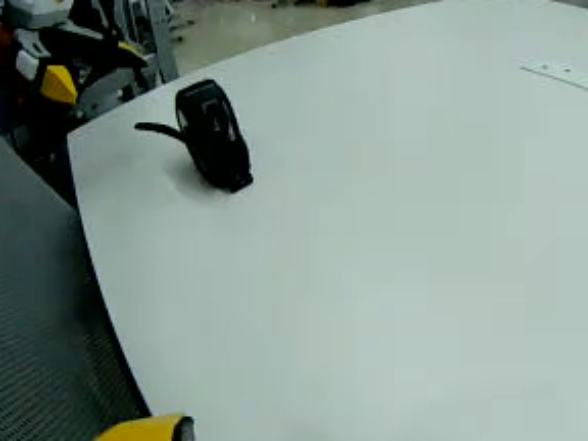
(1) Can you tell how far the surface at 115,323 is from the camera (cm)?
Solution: Its depth is about 29.5 centimetres.
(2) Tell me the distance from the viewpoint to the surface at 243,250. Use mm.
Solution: About 327 millimetres.
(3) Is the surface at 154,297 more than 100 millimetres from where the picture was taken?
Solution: Yes
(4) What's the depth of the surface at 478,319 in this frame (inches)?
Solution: Roughly 9.1 inches.
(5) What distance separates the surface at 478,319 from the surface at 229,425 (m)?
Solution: Best guess: 0.156 metres.
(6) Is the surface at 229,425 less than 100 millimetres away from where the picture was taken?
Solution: No
